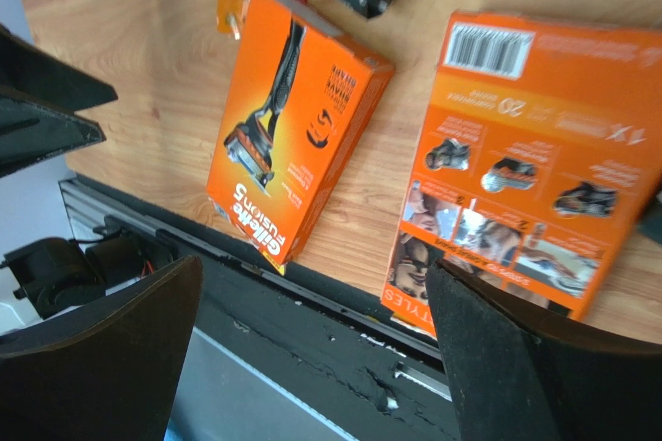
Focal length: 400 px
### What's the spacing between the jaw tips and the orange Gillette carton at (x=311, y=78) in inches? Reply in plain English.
The gap from the gripper tips to the orange Gillette carton at (x=311, y=78) is around 5.4 inches.

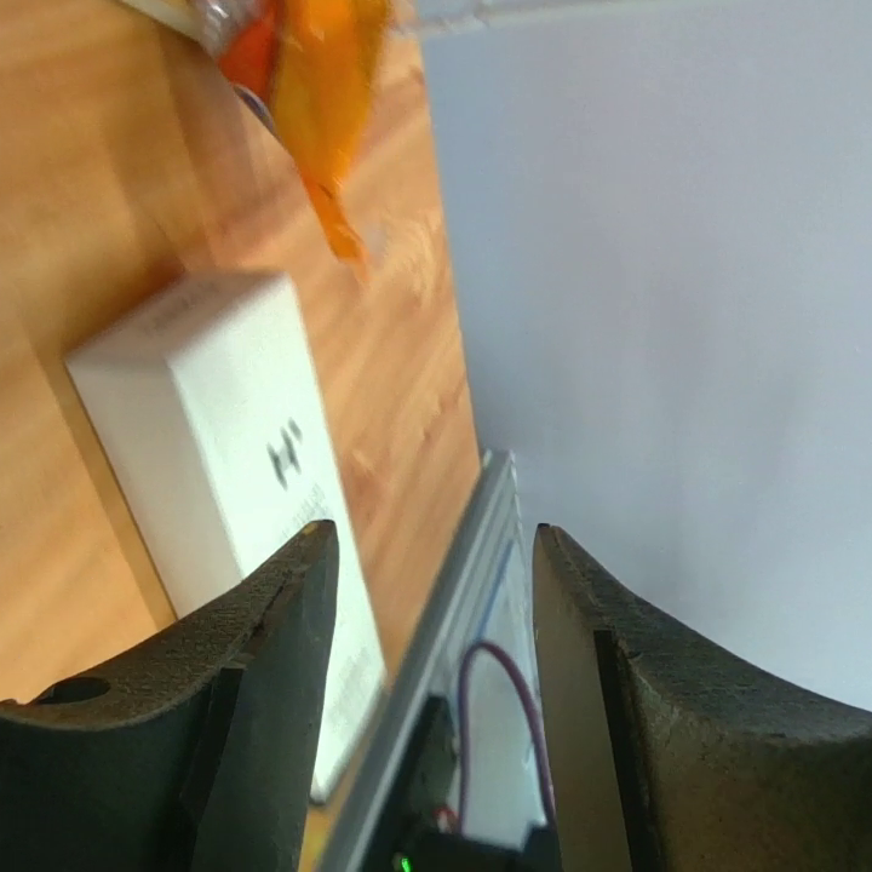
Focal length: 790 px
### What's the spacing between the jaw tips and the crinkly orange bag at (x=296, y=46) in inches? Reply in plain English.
The gap from the gripper tips to the crinkly orange bag at (x=296, y=46) is around 5.1 inches.

